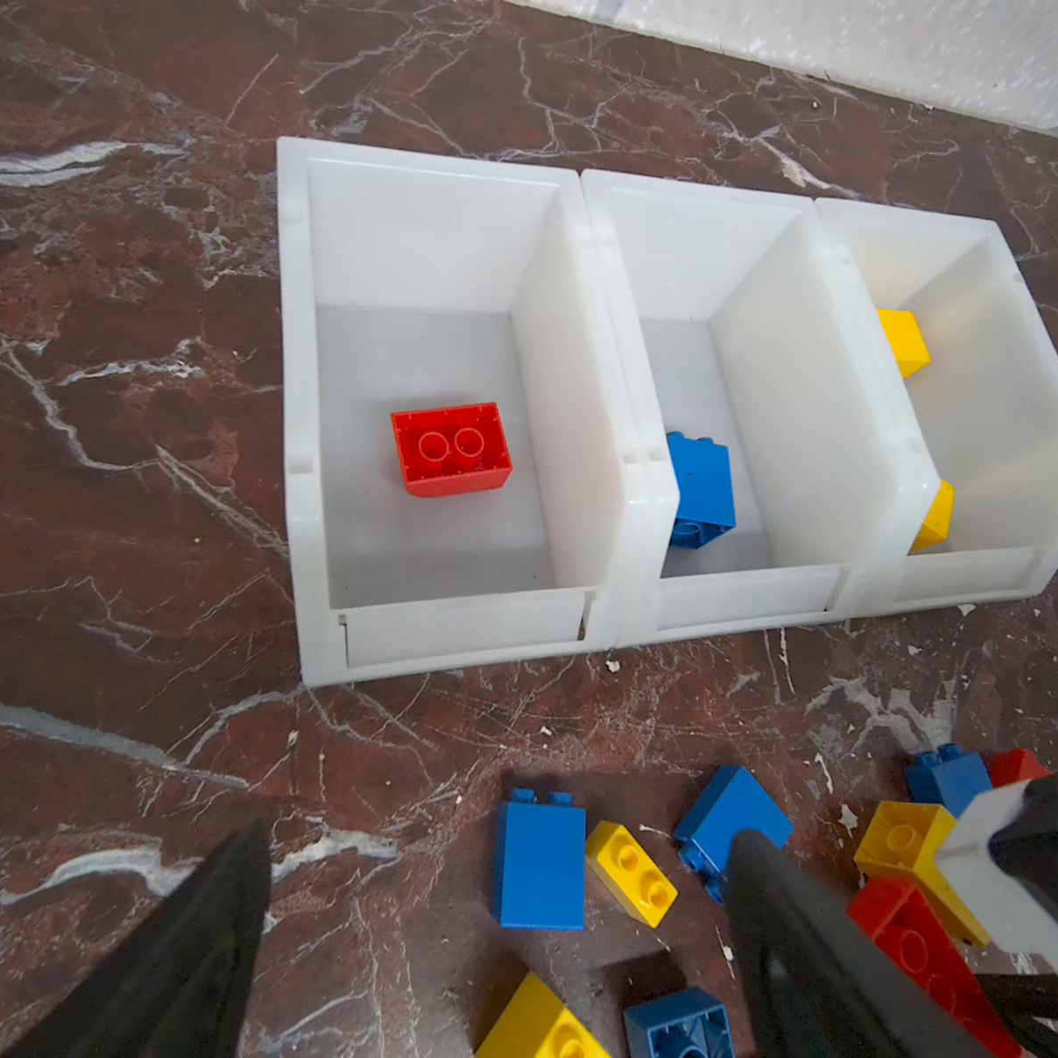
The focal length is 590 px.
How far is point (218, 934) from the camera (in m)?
0.080
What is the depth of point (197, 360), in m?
0.264
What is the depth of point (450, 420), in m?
0.260
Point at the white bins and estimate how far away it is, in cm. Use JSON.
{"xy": [294, 412], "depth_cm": 18.5}
